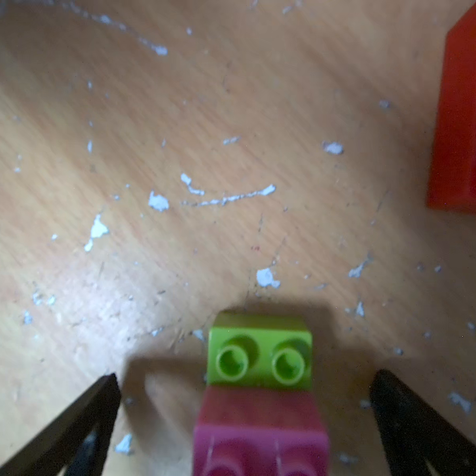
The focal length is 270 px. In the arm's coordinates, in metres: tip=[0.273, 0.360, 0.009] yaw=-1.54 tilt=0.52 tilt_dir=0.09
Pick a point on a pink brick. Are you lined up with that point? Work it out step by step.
Pink brick: at (258, 430)
Spot straight below the gripper: (238, 388)
Offset right in the image ≈ 0.006 m
Offset up in the image ≈ 0.000 m
Image right, in the arm's axes = (cos(yaw), sin(yaw)) = (cos(-1.54), sin(-1.54)) = (0.031, -1.000)
Image up, in the arm's axes = (-sin(yaw), cos(yaw)) = (1.000, 0.031)
Move = offset right × image right + offset up × image up = 0.006 × (0.031, -1.000) + 0.000 × (1.000, 0.031) = (0.000, -0.006) m
Target = tip + move = (0.273, 0.360) + (0.000, -0.006) = (0.273, 0.354) m
Length of the move = √(0.000² + (-0.006)²) = 0.006 m
Lined up (within 0.02 m)? 0.006 < 0.02, so yes
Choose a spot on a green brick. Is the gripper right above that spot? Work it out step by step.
Green brick: at (261, 348)
Spot straight below the gripper: (238, 388)
Offset right in the image ≈ 0.008 m
Offset up in the image ≈ 0.017 m
Image right, in the arm's axes = (cos(yaw), sin(yaw)) = (cos(-1.54), sin(-1.54)) = (0.031, -1.000)
Image up, in the arm's axes = (-sin(yaw), cos(yaw)) = (1.000, 0.031)
Move = offset right × image right + offset up × image up = 0.008 × (0.031, -1.000) + 0.017 × (1.000, 0.031) = (0.017, -0.007) m
Target = tip + move = (0.273, 0.360) + (0.017, -0.007) = (0.290, 0.353) m
Length of the move = √(0.017² + (-0.007)²) = 0.018 m
Lined up (within 0.02 m)? 0.018 < 0.02, so yes
